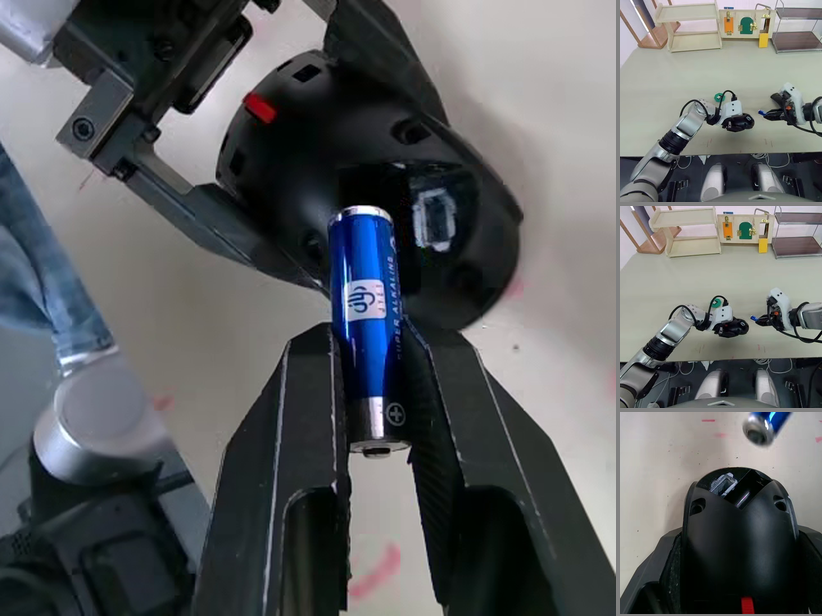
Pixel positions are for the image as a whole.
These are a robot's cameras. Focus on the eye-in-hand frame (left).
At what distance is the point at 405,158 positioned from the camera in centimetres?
13.2

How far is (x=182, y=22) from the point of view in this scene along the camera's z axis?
0.421 ft

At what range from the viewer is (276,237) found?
149 mm

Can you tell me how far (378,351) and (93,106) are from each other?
0.322ft

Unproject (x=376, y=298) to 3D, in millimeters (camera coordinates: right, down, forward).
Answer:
(13, -2, 94)

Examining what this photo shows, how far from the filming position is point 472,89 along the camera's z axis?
157 millimetres

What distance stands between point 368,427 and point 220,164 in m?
0.12

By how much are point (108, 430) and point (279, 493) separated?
1.022 ft

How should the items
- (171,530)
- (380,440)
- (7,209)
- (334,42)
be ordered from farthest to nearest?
(7,209) → (171,530) → (334,42) → (380,440)

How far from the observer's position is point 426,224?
13.4cm

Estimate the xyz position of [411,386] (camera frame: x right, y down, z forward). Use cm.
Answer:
(1.8, 1.3, 8.5)

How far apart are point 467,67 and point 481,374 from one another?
12.5 cm

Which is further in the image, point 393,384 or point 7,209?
point 7,209

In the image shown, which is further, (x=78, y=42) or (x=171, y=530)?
(x=171, y=530)

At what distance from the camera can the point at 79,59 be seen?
12.6 centimetres

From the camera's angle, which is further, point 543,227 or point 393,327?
point 543,227

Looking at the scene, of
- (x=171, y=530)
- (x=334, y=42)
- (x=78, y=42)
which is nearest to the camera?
(x=78, y=42)

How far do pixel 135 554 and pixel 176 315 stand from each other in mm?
184

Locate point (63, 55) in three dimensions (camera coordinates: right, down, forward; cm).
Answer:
(-6.1, -6.3, 12.7)

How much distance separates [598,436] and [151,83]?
14.7cm

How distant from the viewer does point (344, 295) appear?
9.8 cm

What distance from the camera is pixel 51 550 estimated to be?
297 millimetres

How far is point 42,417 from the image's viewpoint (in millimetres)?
361
